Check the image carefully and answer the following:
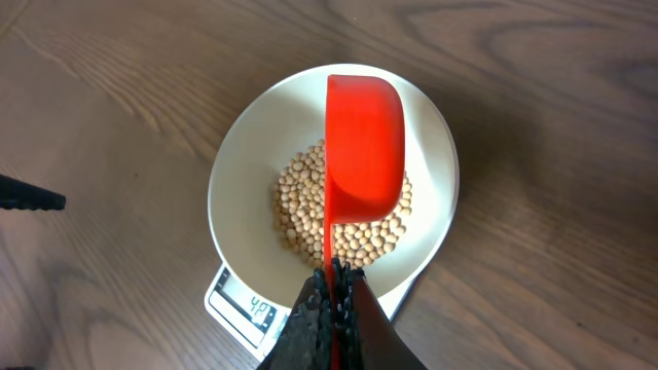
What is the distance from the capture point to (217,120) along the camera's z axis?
15.56 inches

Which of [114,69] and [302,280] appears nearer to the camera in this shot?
[302,280]

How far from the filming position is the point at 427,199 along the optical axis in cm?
23.6

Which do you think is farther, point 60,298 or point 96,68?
point 96,68

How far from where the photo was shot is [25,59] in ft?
1.909

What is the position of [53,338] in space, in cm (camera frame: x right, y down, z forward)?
(-30.9, 17.7, 37.6)

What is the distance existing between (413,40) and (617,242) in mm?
247

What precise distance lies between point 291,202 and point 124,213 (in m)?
0.247

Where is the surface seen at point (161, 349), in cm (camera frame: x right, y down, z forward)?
(-16.3, 16.6, 32.8)

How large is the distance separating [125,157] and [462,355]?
0.432m

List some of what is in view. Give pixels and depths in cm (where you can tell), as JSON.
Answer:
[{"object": "white bowl", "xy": [234, 175], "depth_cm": 25.4}, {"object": "white scale", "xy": [239, 308], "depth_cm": 29.8}, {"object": "red scoop", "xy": [362, 145]}]

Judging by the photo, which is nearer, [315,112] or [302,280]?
[302,280]

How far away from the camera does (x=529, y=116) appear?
0.283 m

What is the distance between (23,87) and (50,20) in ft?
0.459

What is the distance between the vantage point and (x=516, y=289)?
249 millimetres

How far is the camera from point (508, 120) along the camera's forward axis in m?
0.288

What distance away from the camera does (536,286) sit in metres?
0.245

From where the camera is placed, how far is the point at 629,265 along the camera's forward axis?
0.760 feet
